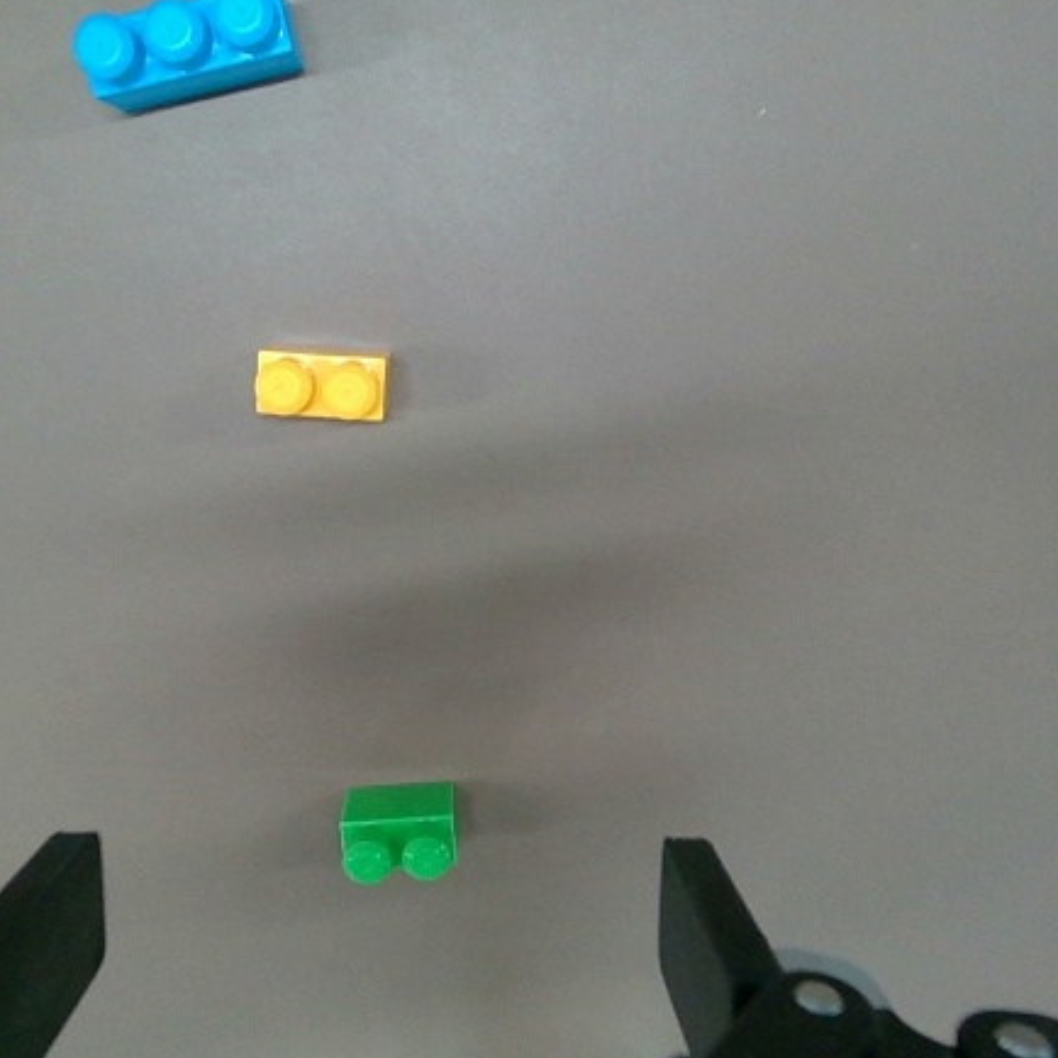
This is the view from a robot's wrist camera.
which is bigger, the yellow block at pixel [337, 386] or the blue three-stud brick at pixel [186, 49], in real life?
The blue three-stud brick
Would a person carrying the green brick at pixel [393, 825] over to the blue three-stud brick at pixel [186, 49] have to move it toward the right or the left side of the photo?
Left
Does the yellow block at pixel [337, 386] need to be pushed right or left to be horizontally centred in the photo?
Right
